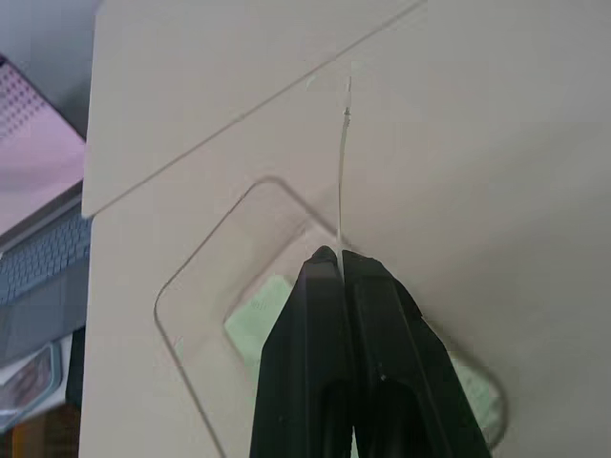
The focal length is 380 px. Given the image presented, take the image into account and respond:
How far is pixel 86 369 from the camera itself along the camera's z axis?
33.0 cm

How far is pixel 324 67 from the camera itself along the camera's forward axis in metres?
0.312

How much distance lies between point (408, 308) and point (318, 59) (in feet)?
0.972

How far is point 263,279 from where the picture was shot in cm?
25.6

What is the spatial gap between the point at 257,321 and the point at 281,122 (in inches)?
6.49

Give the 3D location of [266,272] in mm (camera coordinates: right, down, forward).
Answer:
(-27, 29, 256)

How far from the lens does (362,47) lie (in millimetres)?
298

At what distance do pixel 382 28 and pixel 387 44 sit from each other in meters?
0.020

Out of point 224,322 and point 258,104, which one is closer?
point 224,322

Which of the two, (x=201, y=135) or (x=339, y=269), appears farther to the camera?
(x=201, y=135)

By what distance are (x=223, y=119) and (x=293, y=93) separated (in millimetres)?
77

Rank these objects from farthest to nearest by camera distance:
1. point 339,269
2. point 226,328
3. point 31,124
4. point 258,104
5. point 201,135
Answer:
point 31,124, point 201,135, point 258,104, point 226,328, point 339,269

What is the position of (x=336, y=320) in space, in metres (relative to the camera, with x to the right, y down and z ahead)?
(0.005, 0.016, 0.065)

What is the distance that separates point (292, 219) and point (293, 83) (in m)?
0.134

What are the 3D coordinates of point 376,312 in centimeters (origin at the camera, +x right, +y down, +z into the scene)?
(1.2, 1.4, 6.6)

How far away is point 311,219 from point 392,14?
180 millimetres

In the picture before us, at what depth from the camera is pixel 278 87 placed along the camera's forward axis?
332 mm

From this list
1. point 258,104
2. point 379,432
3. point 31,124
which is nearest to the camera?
point 379,432

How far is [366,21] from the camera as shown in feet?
1.008

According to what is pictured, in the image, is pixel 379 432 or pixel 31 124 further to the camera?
pixel 31 124

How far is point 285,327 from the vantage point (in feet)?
0.222

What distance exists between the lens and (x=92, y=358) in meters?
0.332

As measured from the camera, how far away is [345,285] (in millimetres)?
76
